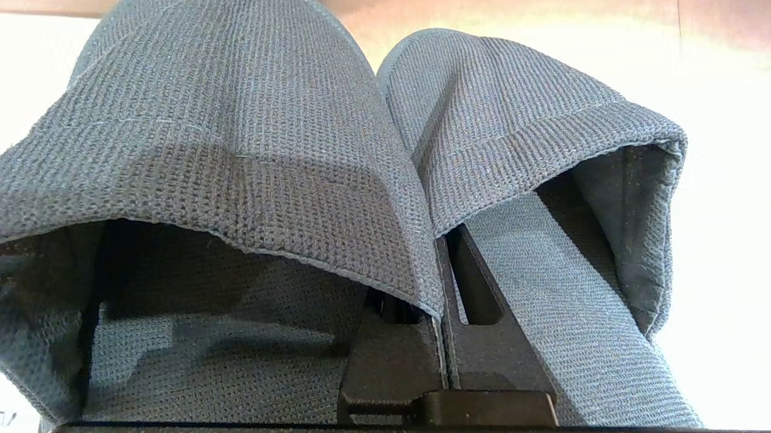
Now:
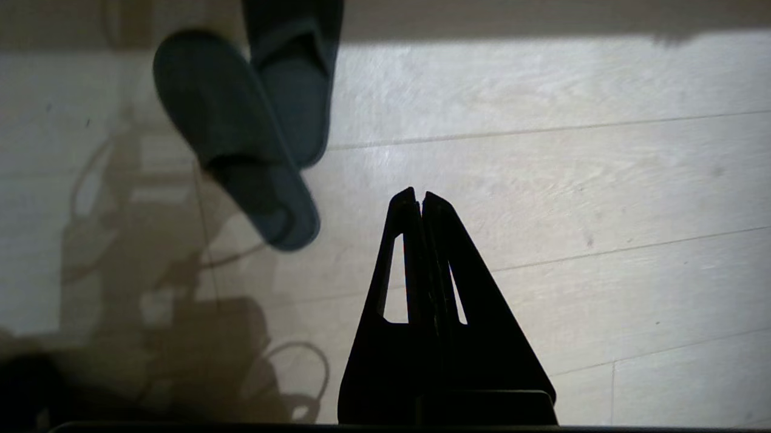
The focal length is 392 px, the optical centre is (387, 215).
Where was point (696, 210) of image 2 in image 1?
out of view
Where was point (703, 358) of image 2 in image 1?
out of view
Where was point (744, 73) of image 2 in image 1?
out of view
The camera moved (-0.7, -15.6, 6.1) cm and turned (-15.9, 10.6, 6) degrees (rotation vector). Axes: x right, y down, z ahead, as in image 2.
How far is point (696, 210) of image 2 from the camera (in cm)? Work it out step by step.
In image 1: out of view, so can't triangulate
Depth by eye ≈ 63.8 cm
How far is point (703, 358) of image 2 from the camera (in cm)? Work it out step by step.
In image 1: out of view, so can't triangulate
Depth by eye ≈ 70.3 cm
